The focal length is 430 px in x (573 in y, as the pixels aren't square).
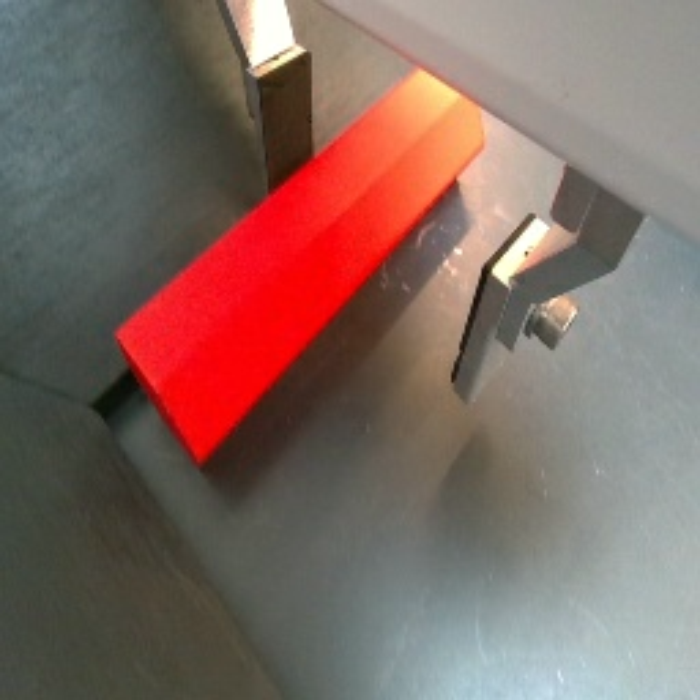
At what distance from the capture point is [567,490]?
0.434 feet

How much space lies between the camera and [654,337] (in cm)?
15.9

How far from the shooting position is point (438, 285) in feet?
0.56

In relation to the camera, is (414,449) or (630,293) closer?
(414,449)

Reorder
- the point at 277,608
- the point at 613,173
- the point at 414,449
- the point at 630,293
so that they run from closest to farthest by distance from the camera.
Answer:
the point at 613,173
the point at 277,608
the point at 414,449
the point at 630,293

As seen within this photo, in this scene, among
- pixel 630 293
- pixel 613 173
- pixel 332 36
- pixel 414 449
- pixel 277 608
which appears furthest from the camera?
pixel 332 36

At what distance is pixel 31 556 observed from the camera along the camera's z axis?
0.294ft

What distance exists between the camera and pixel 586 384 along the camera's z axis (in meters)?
0.15

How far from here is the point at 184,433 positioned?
116 millimetres

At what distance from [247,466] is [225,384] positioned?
0.03 m

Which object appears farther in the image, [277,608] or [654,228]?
[654,228]

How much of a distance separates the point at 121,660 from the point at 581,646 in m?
0.11

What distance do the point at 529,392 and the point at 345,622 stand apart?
0.277ft

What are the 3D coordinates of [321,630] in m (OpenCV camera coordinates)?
(-0.006, 0.056, 0.116)

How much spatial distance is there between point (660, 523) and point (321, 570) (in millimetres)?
102

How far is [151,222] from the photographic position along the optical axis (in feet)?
0.49

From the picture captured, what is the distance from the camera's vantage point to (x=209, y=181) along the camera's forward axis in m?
0.16

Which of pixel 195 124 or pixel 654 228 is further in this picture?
pixel 654 228

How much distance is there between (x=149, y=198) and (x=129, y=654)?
10.9 centimetres

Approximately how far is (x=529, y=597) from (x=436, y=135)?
12.2 cm

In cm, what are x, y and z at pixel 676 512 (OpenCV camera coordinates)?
(10.2, 3.6, 12.9)

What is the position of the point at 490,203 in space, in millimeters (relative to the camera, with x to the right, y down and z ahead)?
(67, -51, 193)

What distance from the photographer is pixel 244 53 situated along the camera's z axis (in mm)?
129
